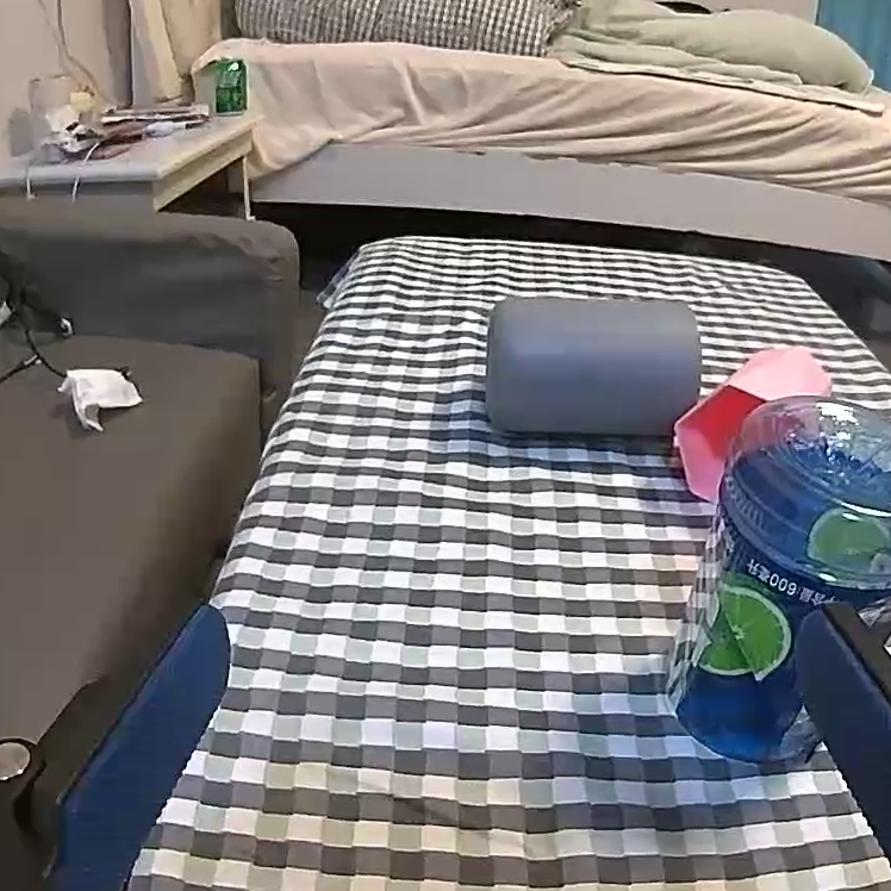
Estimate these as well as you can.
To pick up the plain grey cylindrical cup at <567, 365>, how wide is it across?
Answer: Around 6.6 cm across.
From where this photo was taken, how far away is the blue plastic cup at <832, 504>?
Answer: Its depth is about 18.1 cm.
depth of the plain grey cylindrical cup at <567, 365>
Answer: 35.0 cm from the camera.
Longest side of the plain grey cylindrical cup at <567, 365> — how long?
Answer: Roughly 10.4 cm.
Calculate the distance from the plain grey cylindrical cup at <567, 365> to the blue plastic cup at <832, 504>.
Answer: Just about 18.5 cm.
